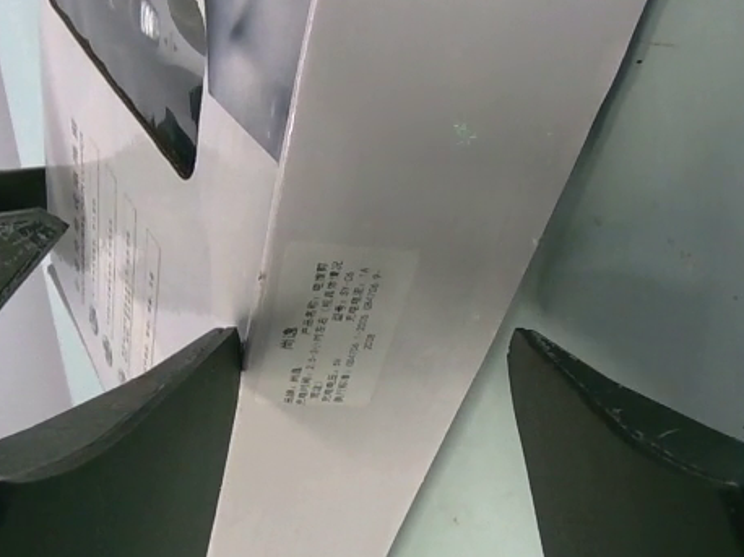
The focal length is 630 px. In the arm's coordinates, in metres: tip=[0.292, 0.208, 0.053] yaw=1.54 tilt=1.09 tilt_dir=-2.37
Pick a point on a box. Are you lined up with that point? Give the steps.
Box: at (327, 88)
Going straight down, the gripper lands at: (376, 349)
Gap right in the image ≈ 0.017 m (as if seen from straight overhead; perspective puts the point's pixel left of the landing spot)
Gap up in the image ≈ 0.058 m
Image right, in the arm's axes = (cos(yaw), sin(yaw)) = (cos(1.54), sin(1.54)) = (0.031, 1.000)
Image up, in the arm's axes = (-sin(yaw), cos(yaw)) = (-1.000, 0.031)
Move = gap right * image right + gap up * image up = 0.017 * (0.031, 1.000) + 0.058 * (-1.000, 0.031) = (-0.057, 0.019) m
Target = tip + move = (0.292, 0.208) + (-0.057, 0.019) = (0.235, 0.227) m
Length of the move = sqrt((-0.057)^2 + 0.019^2) = 0.060 m
Lined up (within 0.02 m)? 0.060 >= 0.02, so no
